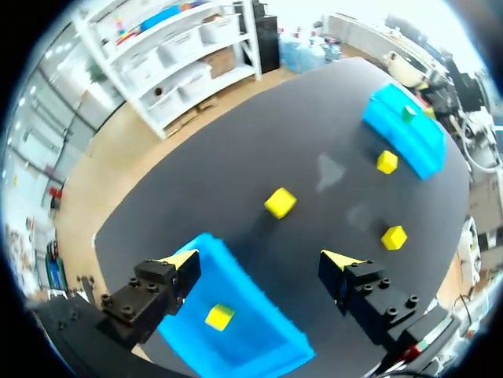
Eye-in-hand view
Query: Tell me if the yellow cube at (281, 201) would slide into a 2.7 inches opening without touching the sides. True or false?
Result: true
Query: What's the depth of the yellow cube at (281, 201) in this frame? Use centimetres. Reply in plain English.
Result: From where the picture was taken, the yellow cube at (281, 201) is about 24.1 centimetres away.
